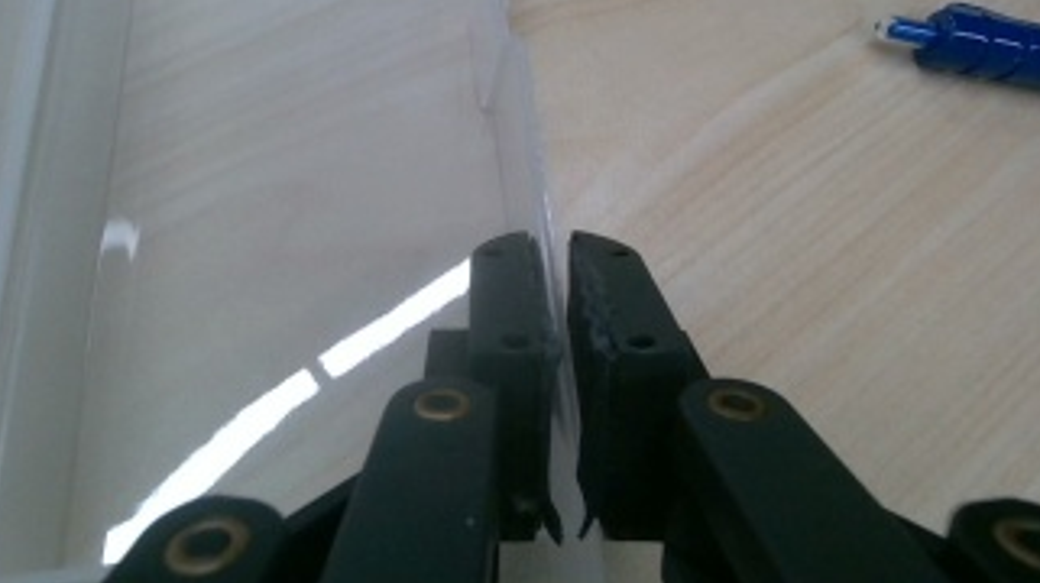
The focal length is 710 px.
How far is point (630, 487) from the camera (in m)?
0.077
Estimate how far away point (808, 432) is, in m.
0.066
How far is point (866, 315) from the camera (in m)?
0.125
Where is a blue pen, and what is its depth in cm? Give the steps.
Pixel: (970, 43)
Edge pixels: (1018, 83), (1030, 22)
Size in pixels = sqrt((1030 - 1018)**2 + (83 - 22)**2) = 62 px
Real size ~ 1.3 cm
Distance from the camera = focal length * real size / size in pixels = 710 * 1.3 / 62 = 14.9 cm
